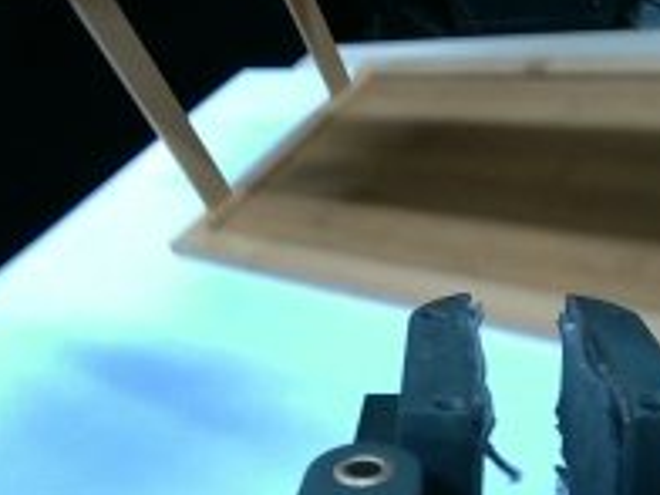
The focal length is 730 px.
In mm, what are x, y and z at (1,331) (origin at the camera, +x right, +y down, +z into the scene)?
(-208, 56, 509)

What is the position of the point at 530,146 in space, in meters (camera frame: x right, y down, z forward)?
(0.117, -0.059, 0.417)

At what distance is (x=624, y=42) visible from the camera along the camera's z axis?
470 millimetres

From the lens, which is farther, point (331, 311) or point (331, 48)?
point (331, 48)

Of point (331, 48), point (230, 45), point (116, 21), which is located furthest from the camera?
point (230, 45)

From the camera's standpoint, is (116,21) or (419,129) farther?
(419,129)

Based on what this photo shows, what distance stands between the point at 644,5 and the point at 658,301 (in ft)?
5.940

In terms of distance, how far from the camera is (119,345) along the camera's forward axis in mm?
439

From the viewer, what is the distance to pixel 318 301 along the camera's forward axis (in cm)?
39.3

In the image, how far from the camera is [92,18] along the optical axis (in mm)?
423

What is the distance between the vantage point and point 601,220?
0.343 meters

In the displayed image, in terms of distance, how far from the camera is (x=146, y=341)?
0.432 m

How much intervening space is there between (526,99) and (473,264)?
154mm

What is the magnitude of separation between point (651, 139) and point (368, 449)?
14.01 inches

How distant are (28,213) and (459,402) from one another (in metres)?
1.244

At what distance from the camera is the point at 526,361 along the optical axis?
0.990ft

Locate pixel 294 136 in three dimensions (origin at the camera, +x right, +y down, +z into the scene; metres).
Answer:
(-0.022, -0.078, 0.540)

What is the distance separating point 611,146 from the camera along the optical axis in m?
0.386

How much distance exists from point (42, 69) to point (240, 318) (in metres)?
0.946

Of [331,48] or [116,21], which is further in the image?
[331,48]

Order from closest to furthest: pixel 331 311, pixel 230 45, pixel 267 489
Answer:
pixel 267 489, pixel 331 311, pixel 230 45

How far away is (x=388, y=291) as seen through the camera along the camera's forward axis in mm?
364

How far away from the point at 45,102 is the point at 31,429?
3.009 feet
